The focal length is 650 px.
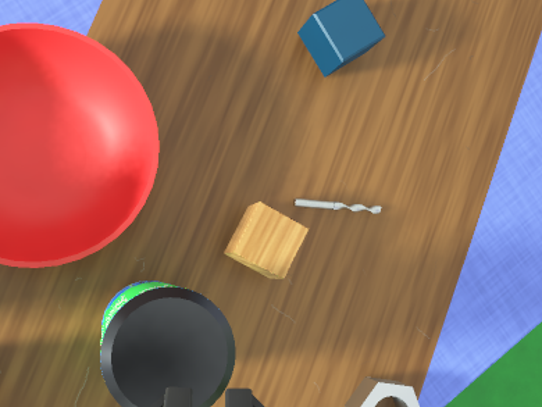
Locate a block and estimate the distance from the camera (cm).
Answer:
(266, 241), 36.5 cm

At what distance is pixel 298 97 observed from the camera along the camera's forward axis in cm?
41.3

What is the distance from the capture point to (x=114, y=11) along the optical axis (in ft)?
1.28

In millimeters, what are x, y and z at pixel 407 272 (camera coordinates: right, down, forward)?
(88, 45, 420)

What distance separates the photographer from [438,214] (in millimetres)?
429

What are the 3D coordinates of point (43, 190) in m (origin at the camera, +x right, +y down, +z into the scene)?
(-0.130, -0.007, 0.365)

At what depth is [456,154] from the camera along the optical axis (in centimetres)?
43.7

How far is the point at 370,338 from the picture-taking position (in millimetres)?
410

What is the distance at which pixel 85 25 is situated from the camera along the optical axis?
38.4cm

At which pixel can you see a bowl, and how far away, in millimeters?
(29, 145), 365 millimeters

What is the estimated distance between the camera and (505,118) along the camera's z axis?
1.471 ft

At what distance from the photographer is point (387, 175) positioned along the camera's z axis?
42.3 cm

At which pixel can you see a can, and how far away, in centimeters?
[164,346], 24.7 centimeters
